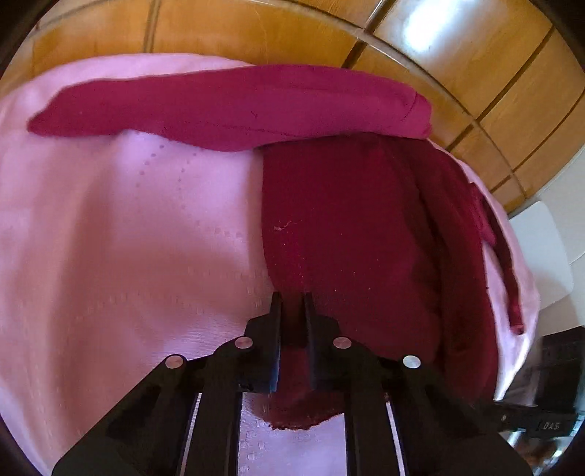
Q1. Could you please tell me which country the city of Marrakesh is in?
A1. Marrakesh is in Morocco.

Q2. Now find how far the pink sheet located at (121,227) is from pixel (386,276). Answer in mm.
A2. about 178 millimetres

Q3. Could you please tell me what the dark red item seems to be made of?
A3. Fabric

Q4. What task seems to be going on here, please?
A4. Handling or folding a cloth

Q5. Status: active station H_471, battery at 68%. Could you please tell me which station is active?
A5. H_471

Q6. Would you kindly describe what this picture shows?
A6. A black gripper reaches over a dark red cloth lying partly folded on a pale pink surface, with shiny brown panels behind it.

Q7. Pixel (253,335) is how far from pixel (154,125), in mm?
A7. about 172 millimetres

